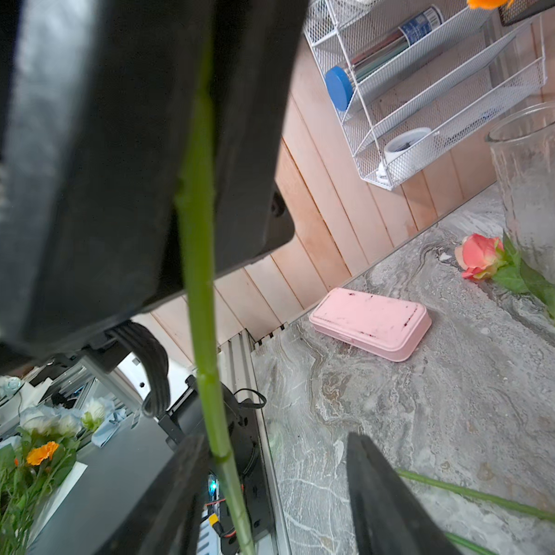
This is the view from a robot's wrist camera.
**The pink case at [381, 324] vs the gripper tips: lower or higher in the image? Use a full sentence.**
The pink case at [381, 324] is higher in the image.

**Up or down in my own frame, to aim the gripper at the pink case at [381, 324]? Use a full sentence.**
For pointing at the pink case at [381, 324], the required vertical shift in gripper coordinates is down.

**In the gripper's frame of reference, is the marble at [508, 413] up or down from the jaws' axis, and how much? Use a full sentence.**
The up/down offset of the marble at [508, 413] from the tool axis, in the gripper's frame, is 177mm down.

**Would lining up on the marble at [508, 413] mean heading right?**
yes

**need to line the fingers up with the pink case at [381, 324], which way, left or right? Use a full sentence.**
With respect to the fingers, the pink case at [381, 324] is located on the right.

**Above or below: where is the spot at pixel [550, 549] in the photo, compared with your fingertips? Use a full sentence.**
In the photo, the spot at pixel [550, 549] is below the fingertips.

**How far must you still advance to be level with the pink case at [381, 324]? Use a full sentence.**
The gripper's remaining advance to be level with the pink case at [381, 324] is 326mm.

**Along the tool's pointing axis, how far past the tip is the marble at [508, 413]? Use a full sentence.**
Counting only the direction the gripper points, the marble at [508, 413] is ahead of the jaw tips by 167mm.

